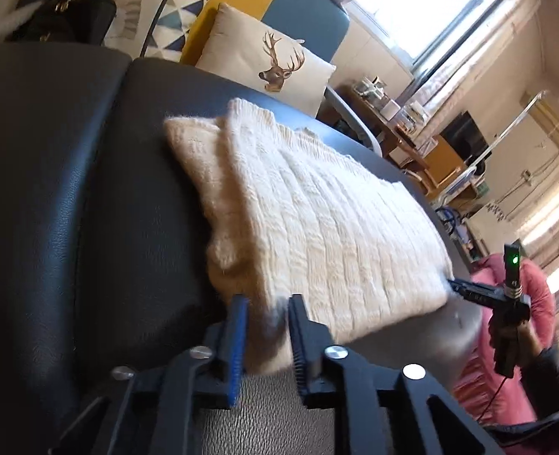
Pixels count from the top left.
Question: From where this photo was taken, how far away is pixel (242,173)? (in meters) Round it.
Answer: 0.17 m

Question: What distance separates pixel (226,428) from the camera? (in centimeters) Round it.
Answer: 10 cm

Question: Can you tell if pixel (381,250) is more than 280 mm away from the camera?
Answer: no

